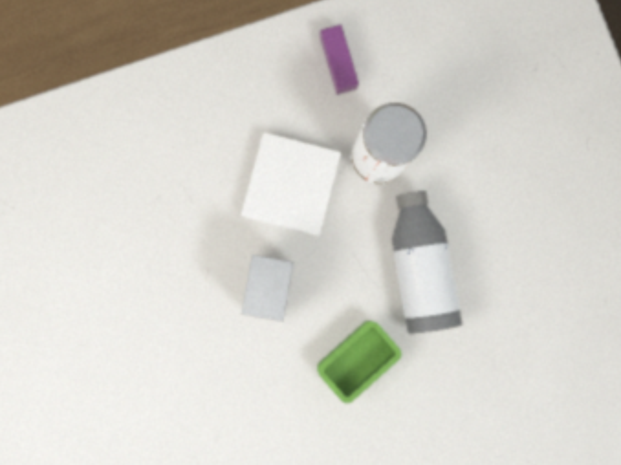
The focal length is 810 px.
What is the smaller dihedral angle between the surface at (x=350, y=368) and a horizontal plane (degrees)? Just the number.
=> 0
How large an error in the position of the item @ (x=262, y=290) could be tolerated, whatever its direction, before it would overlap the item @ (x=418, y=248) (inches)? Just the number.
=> 3.8
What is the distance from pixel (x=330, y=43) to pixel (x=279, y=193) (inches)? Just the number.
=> 6.1
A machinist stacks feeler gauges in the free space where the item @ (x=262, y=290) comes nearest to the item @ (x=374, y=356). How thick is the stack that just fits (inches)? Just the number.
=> 2.1
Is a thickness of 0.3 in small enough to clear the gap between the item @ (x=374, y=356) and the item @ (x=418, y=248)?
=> Yep
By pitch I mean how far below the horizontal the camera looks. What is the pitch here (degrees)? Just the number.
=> 86
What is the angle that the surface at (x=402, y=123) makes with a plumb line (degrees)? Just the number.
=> 90
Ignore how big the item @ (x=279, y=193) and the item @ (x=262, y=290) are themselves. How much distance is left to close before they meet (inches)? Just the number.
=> 1.3
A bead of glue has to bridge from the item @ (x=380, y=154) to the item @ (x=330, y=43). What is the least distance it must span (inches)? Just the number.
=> 1.8
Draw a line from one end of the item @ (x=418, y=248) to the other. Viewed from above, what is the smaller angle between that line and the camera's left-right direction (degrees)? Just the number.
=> 81
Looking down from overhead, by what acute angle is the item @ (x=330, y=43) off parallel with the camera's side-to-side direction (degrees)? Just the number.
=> 74
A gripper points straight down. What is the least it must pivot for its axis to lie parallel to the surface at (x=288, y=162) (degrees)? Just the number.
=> 90
